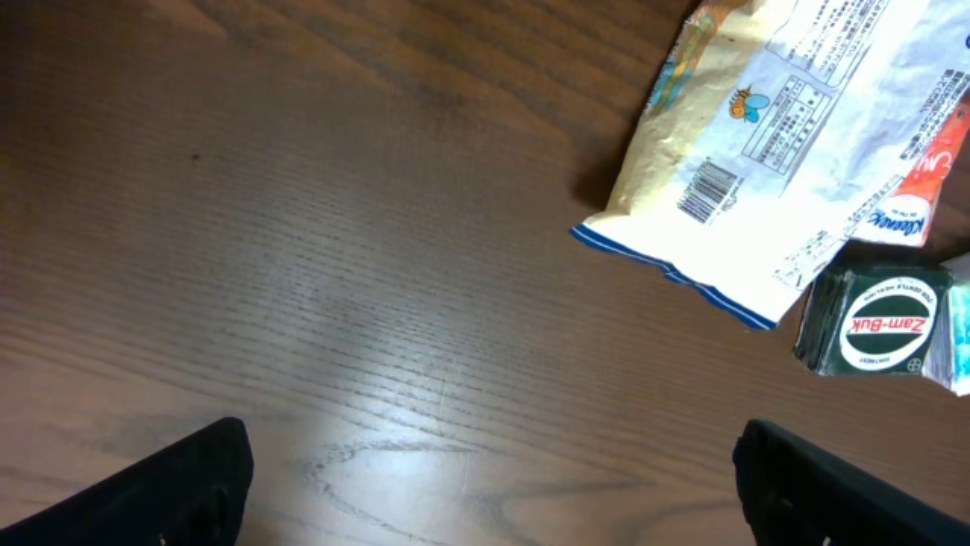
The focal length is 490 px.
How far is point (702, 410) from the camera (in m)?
0.299
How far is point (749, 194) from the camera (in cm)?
21.1
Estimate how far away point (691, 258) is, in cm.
22.6
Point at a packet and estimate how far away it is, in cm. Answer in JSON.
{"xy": [810, 88], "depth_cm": 20.5}
